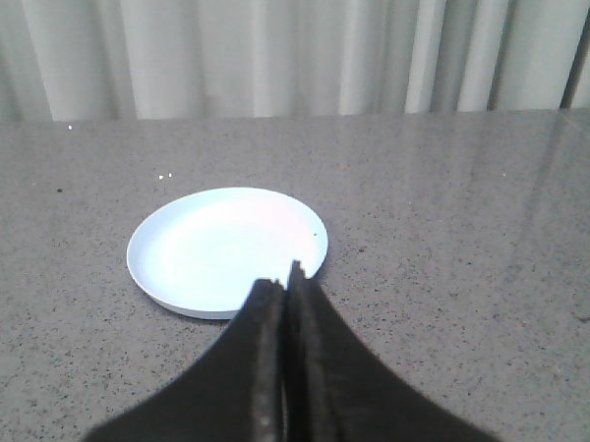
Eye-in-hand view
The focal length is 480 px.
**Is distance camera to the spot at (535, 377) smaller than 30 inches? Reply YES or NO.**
YES.

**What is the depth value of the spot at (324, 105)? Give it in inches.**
29.7 inches.

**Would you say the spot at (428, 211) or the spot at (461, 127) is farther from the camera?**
The spot at (461, 127).

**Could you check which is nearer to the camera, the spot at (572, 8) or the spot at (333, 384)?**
The spot at (333, 384).

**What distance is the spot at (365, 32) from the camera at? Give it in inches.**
26.8 inches.

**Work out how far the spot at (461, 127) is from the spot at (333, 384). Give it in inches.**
27.4 inches.

